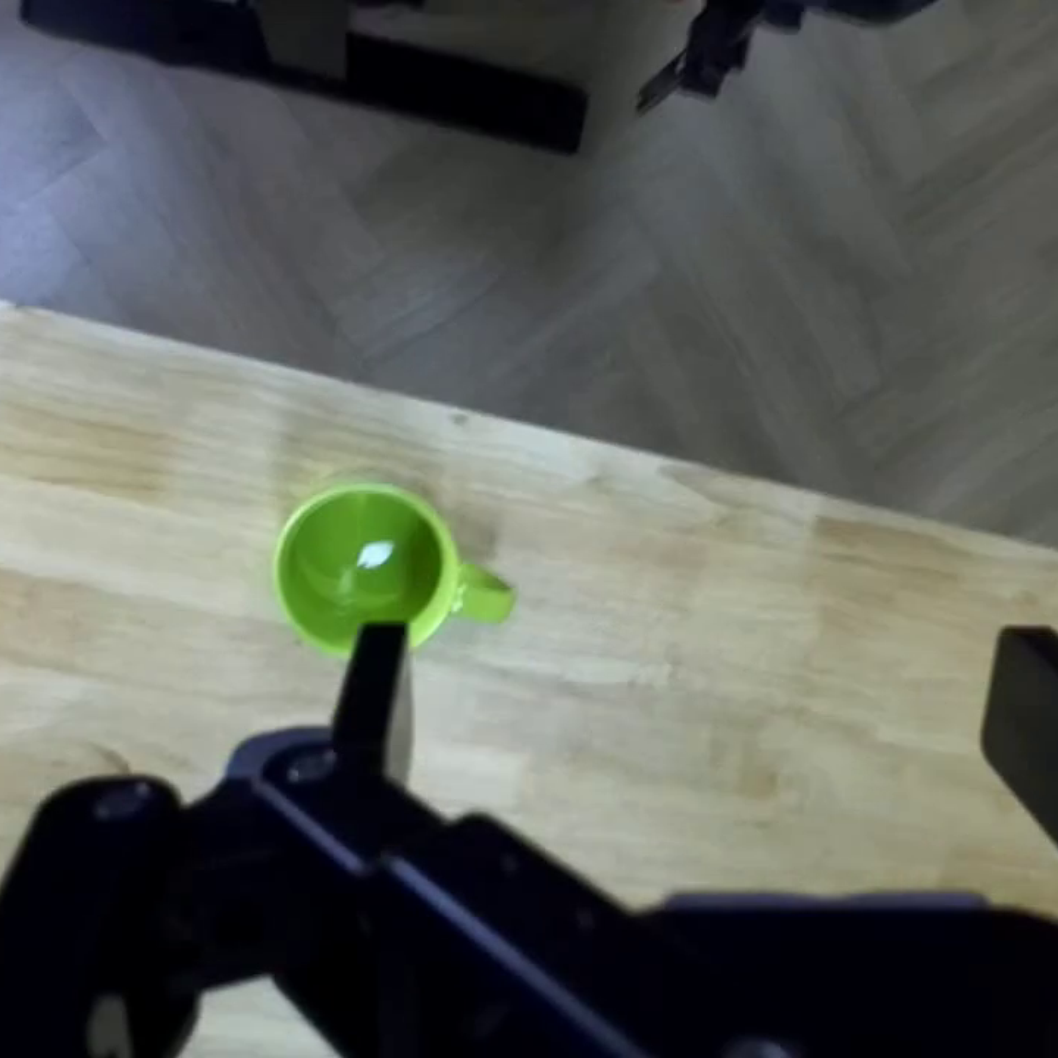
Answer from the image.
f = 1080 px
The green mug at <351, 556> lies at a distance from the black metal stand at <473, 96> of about 79 centimeters.
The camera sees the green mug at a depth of 59 centimeters.
